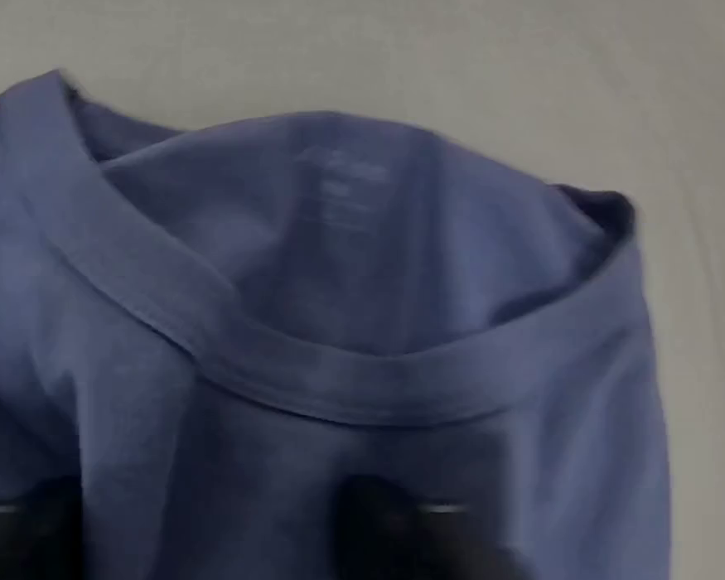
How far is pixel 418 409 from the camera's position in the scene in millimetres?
145

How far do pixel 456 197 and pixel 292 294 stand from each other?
2.58 inches

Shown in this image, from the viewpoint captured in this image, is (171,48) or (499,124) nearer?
(171,48)

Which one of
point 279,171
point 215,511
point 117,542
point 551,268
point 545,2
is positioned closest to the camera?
point 117,542

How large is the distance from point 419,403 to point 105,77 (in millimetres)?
142

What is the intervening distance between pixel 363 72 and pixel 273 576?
162 millimetres

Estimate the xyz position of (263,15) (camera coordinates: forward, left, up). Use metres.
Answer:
(0.145, 0.030, 0.097)

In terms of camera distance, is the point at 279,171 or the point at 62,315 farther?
the point at 279,171

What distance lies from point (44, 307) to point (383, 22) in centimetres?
15.3

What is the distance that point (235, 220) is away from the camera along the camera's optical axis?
0.455 ft

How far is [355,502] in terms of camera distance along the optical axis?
124 mm

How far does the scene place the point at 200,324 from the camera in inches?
4.83

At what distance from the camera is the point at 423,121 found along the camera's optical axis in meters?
0.148

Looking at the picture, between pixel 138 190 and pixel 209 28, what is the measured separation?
0.204 ft

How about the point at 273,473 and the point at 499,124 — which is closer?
the point at 273,473

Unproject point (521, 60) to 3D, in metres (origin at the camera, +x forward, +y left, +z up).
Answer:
(0.175, -0.070, 0.090)

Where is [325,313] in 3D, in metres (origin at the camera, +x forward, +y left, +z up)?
(0.148, 0.012, -0.007)

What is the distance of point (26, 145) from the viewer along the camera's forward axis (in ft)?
0.383

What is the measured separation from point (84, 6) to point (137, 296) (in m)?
0.112

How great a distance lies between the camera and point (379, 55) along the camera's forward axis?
0.152m

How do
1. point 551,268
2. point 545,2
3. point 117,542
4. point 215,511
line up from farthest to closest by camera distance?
1. point 545,2
2. point 551,268
3. point 215,511
4. point 117,542

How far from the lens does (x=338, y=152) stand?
0.154 metres

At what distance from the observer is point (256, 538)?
0.126 m
